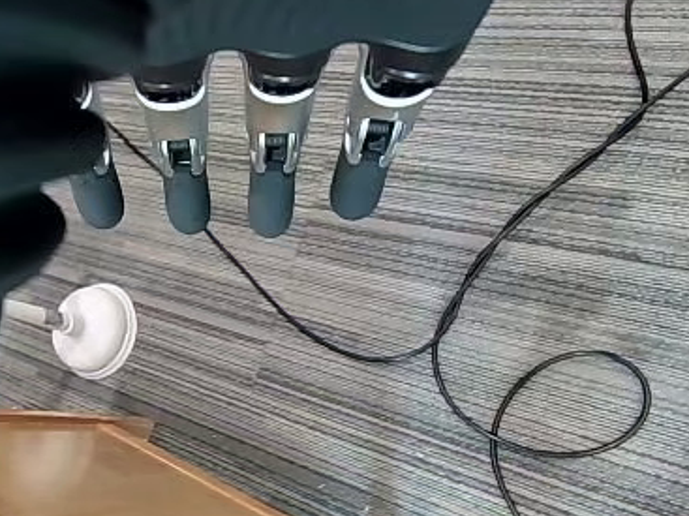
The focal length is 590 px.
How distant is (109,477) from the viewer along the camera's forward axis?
1.582 ft

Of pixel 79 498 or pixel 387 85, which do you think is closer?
pixel 387 85

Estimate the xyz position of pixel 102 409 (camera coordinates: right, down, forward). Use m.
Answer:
(-0.348, 0.217, 0.795)

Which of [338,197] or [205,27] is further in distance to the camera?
[338,197]

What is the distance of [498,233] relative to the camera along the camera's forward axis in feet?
2.344

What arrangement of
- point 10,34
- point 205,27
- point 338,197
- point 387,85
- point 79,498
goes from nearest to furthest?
point 10,34 → point 205,27 → point 387,85 → point 338,197 → point 79,498

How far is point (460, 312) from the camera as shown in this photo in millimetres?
697

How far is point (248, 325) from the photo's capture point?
0.769 meters

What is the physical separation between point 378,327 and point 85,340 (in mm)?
429

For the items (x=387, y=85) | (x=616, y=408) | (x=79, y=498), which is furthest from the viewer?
(x=616, y=408)

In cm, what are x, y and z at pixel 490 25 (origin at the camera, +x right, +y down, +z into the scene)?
(16.0, -26.2, 79.5)

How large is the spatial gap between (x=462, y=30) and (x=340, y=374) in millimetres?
640

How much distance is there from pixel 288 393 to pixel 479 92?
413 millimetres

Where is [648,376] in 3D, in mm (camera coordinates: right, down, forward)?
(287, 119, 632)

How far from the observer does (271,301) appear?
0.770 meters

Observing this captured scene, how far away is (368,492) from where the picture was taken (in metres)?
0.658

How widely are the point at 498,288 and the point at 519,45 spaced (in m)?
0.281

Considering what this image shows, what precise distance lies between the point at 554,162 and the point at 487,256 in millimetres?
118

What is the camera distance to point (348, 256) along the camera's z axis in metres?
0.757

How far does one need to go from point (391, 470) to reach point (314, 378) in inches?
5.53

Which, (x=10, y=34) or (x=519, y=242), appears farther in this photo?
(x=519, y=242)

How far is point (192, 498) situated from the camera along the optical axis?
1.698 feet

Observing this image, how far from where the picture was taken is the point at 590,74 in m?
0.742
